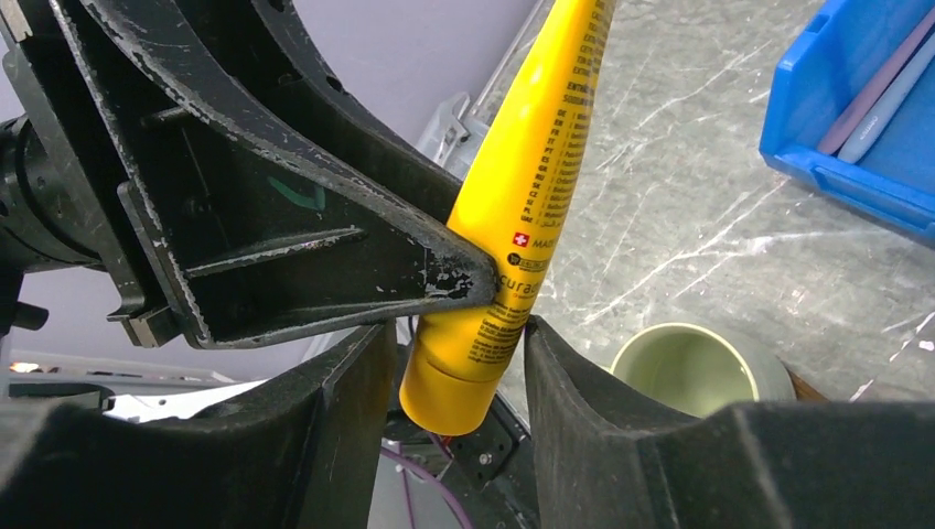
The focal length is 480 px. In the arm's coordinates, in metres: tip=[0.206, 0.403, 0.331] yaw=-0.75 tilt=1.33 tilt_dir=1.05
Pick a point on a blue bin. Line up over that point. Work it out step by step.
Blue bin: at (858, 30)
Where the gripper would land: (457, 322)
Offset right in the image ~ 0.129 m
Offset up in the image ~ 0.218 m
Image right, in the arm's axes = (cos(yaw), sin(yaw)) = (cos(-0.75), sin(-0.75)) = (0.732, -0.682)
Image up, in the arm's axes = (-sin(yaw), cos(yaw)) = (0.682, 0.732)
Move = offset right * image right + offset up * image up = 0.129 * (0.732, -0.682) + 0.218 * (0.682, 0.732) = (0.243, 0.072) m
New position = tip + move = (0.206, 0.403) + (0.243, 0.072) = (0.449, 0.475) m
Distance to move = sqrt(0.243**2 + 0.072**2) = 0.253 m
Lined up before the move (within 0.02 m)? 0.253 >= 0.02, so no
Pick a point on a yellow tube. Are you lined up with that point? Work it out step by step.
Yellow tube: at (514, 198)
Where the gripper would land: (457, 322)
Offset right in the image ~ 0.041 m
Offset up in the image ~ 0.019 m
Image right, in the arm's axes = (cos(yaw), sin(yaw)) = (cos(-0.75), sin(-0.75)) = (0.732, -0.682)
Image up, in the arm's axes = (-sin(yaw), cos(yaw)) = (0.682, 0.732)
Move = offset right * image right + offset up * image up = 0.041 * (0.732, -0.682) + 0.019 * (0.682, 0.732) = (0.043, -0.014) m
New position = tip + move = (0.206, 0.403) + (0.043, -0.014) = (0.249, 0.389) m
Distance to move = sqrt(0.043**2 + (-0.014)**2) = 0.045 m
Lined up (within 0.02 m)? 0.045 >= 0.02, so no
